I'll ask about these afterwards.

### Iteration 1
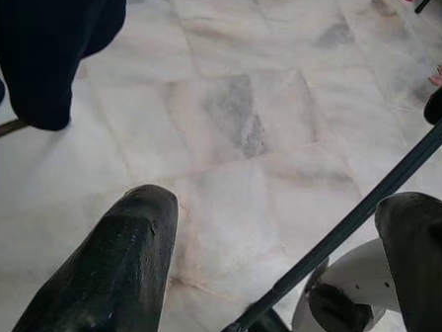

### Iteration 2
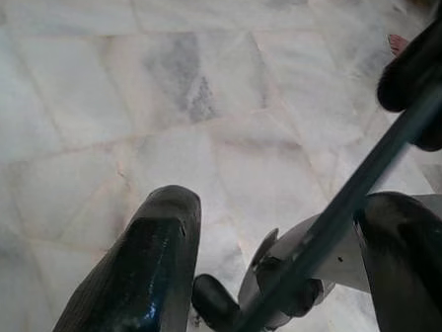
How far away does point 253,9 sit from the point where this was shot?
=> Somewhere near 111.6 cm.
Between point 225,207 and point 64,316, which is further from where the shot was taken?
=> Point 225,207, it's more distant.
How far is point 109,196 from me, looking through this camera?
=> 78.3 cm, roughly.
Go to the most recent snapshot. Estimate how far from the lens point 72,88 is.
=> I'd estimate 84.9 cm.
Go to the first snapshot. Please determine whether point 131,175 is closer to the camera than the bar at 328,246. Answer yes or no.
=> No.
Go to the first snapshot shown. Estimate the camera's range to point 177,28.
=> Roughly 109.9 cm.
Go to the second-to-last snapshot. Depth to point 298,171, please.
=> About 98.1 cm from the camera.
